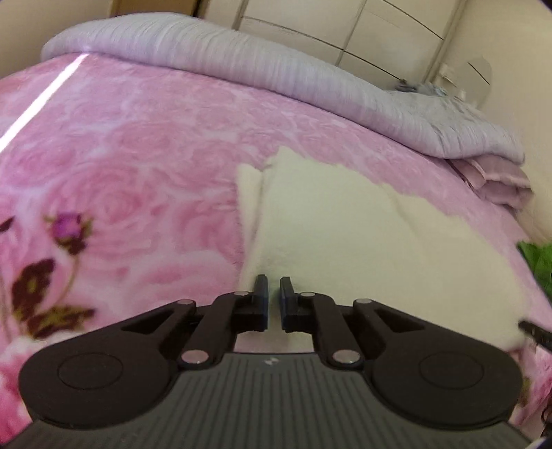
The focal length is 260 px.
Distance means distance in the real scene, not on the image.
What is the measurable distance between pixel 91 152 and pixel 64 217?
0.113 metres

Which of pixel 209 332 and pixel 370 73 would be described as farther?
pixel 370 73

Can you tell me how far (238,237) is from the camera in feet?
0.713

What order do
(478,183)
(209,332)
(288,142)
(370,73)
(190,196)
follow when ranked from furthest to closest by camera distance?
(370,73) > (478,183) > (288,142) > (190,196) > (209,332)

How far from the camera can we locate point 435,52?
1.627 meters

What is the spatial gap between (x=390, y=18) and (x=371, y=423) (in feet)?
8.008

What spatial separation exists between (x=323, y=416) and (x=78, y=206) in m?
0.227

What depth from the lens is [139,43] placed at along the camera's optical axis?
500mm

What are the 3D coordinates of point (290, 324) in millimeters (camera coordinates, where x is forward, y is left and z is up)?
(98, -6, -40)

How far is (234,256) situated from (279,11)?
80.53 inches

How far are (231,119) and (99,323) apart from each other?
397 millimetres

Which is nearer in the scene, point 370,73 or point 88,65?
point 88,65

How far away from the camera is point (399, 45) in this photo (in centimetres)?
162.3

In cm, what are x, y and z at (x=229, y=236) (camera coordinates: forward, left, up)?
(21.6, 3.9, -1.0)

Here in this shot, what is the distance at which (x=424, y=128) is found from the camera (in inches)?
29.09

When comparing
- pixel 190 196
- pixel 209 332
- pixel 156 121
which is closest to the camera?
pixel 209 332

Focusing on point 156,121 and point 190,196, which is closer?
point 190,196

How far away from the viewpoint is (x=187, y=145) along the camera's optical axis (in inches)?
12.29

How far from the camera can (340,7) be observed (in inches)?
55.97

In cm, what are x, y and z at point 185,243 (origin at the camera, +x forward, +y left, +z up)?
(19.3, 7.1, -1.5)

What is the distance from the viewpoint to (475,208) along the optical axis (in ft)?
2.110

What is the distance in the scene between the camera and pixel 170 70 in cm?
55.6

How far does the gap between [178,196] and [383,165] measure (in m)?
0.470
